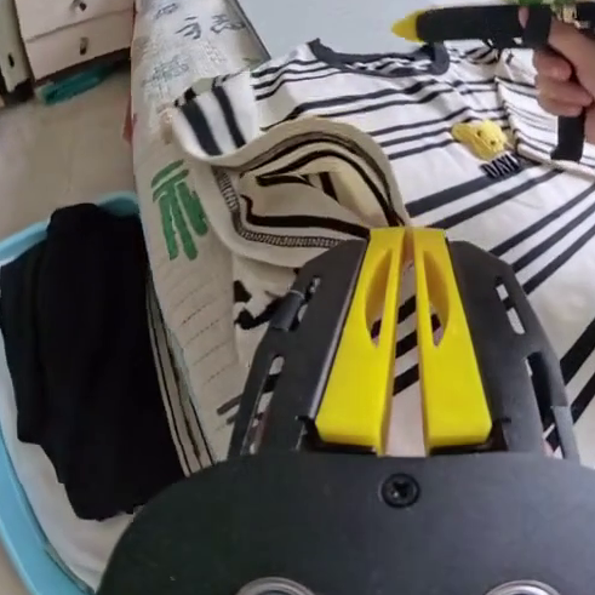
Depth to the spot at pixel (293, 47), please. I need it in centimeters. approx. 42.7 cm
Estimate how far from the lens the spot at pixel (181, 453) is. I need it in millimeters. approx. 445 mm
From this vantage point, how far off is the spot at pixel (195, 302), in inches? approx. 10.5 in
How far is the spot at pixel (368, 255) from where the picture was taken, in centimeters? approx. 10.8 cm
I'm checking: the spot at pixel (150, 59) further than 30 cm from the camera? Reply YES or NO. YES
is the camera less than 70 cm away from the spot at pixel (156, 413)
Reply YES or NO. YES
